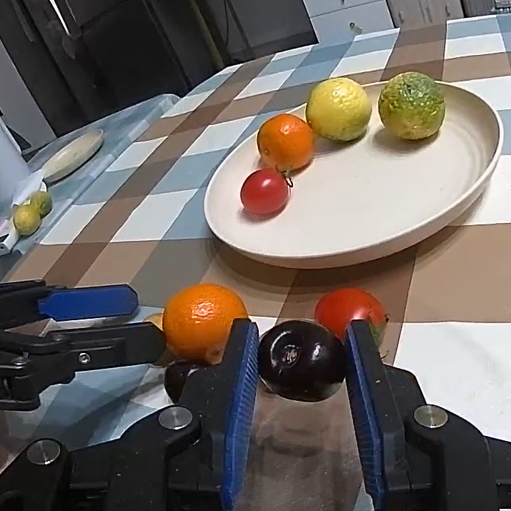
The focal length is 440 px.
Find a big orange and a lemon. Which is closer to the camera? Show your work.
Big orange: at (201, 312), depth ≈ 18.9 cm
Lemon: at (340, 108), depth ≈ 30.4 cm
Depths: 18.9 < 30.4
Closer to the camera: big orange
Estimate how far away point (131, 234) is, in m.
0.355
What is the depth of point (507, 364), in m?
0.155
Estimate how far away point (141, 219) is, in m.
0.367
